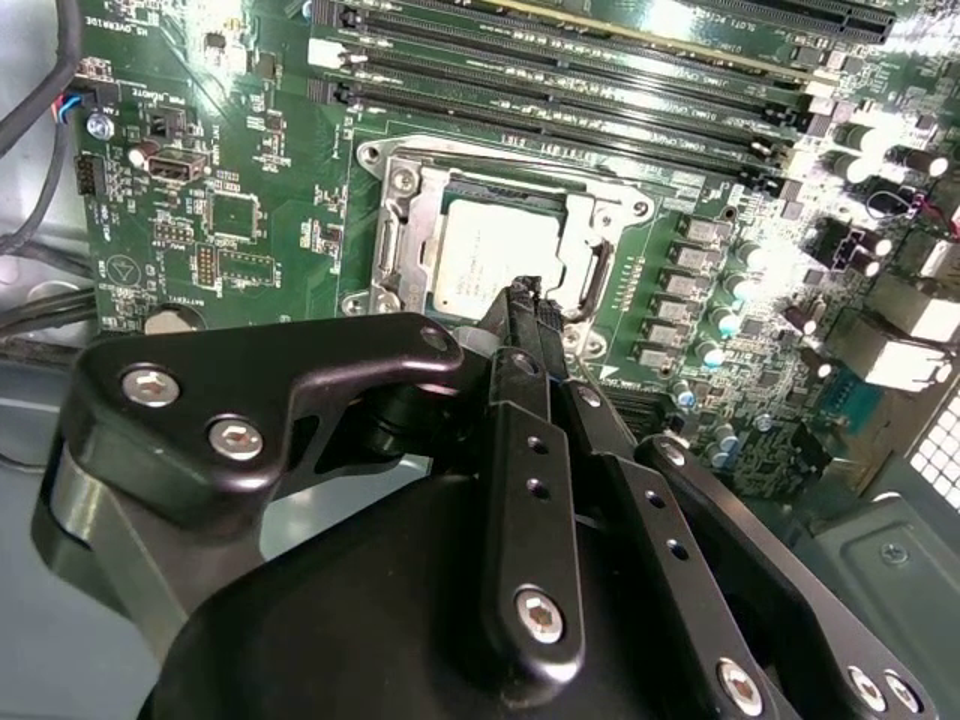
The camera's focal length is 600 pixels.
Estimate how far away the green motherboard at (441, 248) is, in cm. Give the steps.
Physical size ≈ 29.7 cm
Edges: (92, 248), (935, 248)
Size in the image = 935 - 92 = 843 px
Depth = focal length × physical size / size in the image = 600 × 29.7 / 843 = 21.1 cm
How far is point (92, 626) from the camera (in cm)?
16.4
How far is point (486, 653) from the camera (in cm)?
6.2
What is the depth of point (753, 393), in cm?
24.6
